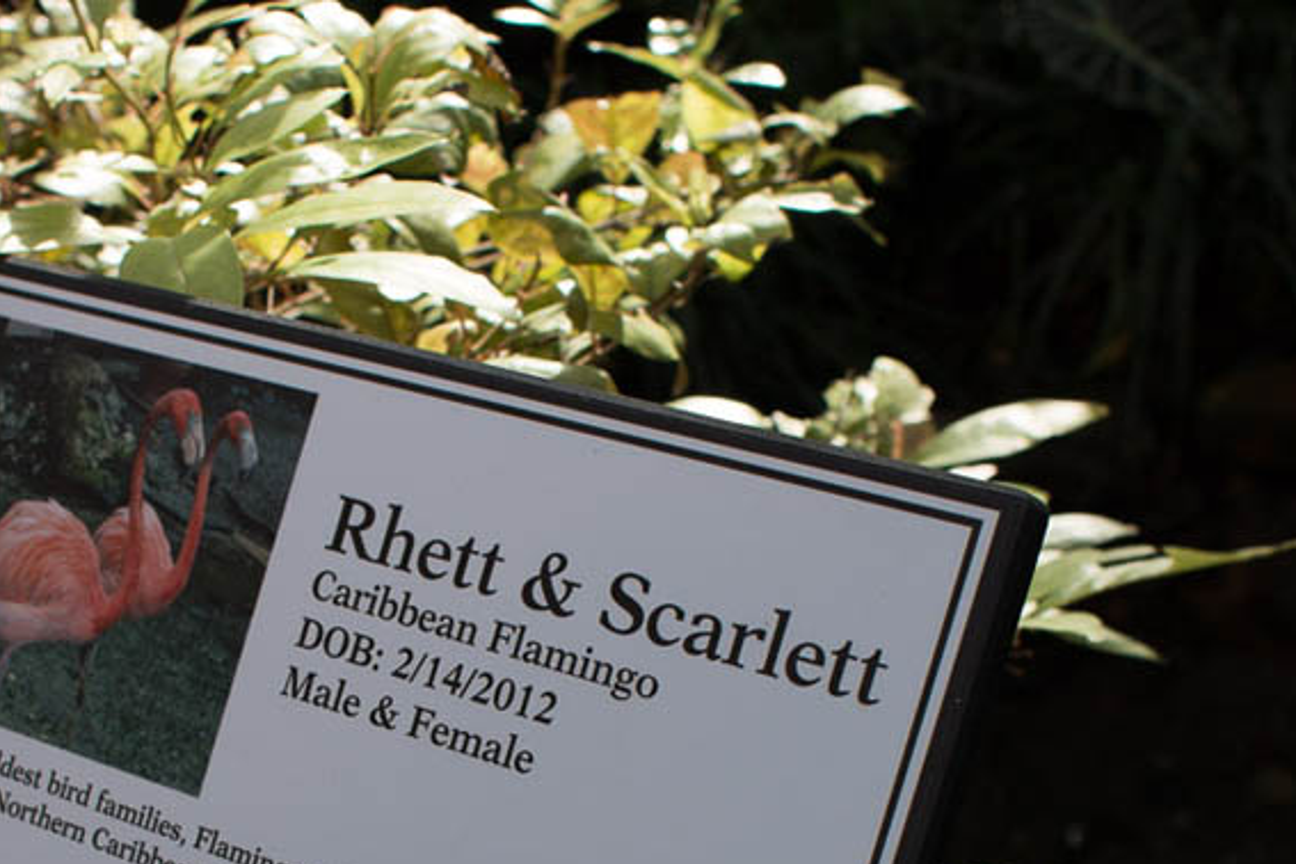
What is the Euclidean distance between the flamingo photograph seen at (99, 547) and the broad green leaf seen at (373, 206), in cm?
About 13.6 cm
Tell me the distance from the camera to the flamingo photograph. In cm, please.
About 88.2 cm
